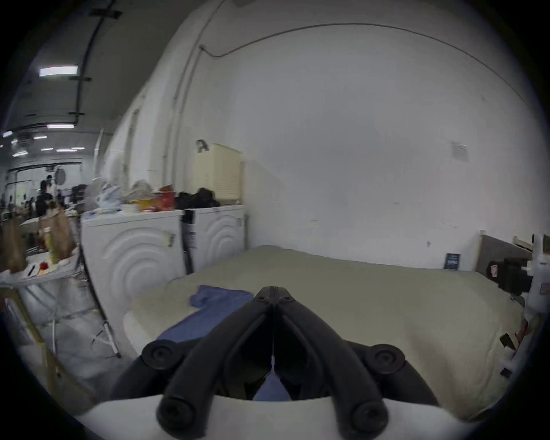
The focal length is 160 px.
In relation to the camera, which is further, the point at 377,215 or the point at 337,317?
the point at 377,215

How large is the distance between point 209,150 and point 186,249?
2.468 ft

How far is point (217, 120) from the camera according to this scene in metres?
1.599

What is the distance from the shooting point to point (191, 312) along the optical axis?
1.581 feet

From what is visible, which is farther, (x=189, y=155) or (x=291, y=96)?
(x=189, y=155)

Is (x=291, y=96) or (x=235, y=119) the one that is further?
(x=235, y=119)

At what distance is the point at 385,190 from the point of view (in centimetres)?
101.6

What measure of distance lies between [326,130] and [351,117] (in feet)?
0.808

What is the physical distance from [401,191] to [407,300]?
0.796 metres

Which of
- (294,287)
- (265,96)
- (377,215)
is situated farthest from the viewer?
(265,96)

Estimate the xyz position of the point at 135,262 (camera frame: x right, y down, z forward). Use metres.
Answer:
(-0.658, 0.195, 0.563)

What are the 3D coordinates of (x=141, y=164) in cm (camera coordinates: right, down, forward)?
(-148.1, -61.9, 132.5)

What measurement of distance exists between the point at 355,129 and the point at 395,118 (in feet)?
1.241

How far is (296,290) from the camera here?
2.313 ft

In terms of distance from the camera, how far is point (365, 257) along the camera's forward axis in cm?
112.0

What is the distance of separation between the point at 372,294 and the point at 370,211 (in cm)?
66.6

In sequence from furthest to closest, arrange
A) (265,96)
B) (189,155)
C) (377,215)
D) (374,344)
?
(189,155)
(265,96)
(377,215)
(374,344)

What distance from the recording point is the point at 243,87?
4.602 ft

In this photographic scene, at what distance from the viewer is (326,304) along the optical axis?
587 mm

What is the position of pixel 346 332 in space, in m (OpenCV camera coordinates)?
(0.233, 0.368, 0.420)

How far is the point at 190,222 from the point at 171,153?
1105mm

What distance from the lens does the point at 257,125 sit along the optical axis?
139.2 centimetres

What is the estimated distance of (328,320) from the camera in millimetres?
487
